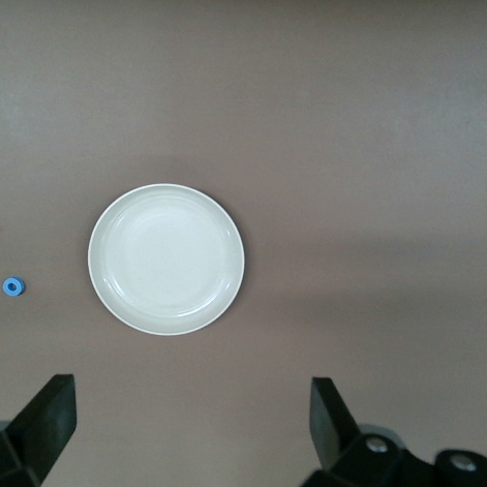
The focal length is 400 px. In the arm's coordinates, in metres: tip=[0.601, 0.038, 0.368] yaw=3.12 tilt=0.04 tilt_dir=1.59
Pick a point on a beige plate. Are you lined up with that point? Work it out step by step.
Beige plate: at (165, 257)
Where the gripper would land: (211, 243)
Offset right in the image ≈ -0.060 m
Offset up in the image ≈ -0.019 m
Image right, in the arm's axes = (cos(yaw), sin(yaw)) = (cos(3.12), sin(3.12)) = (-1.000, 0.022)
Image up, in the arm's axes = (-sin(yaw), cos(yaw)) = (-0.022, -1.000)
Move = offset right × image right + offset up × image up = -0.060 × (-1.000, 0.022) + (-0.019) × (-0.022, -1.000) = (0.060, 0.018) m
New position = tip + move = (0.601, 0.038) + (0.060, 0.018) = (0.661, 0.056) m
Distance to move = √(0.060² + 0.018²) = 0.063 m
Lined up (within 0.02 m)? 0.063 ≥ 0.02, so no
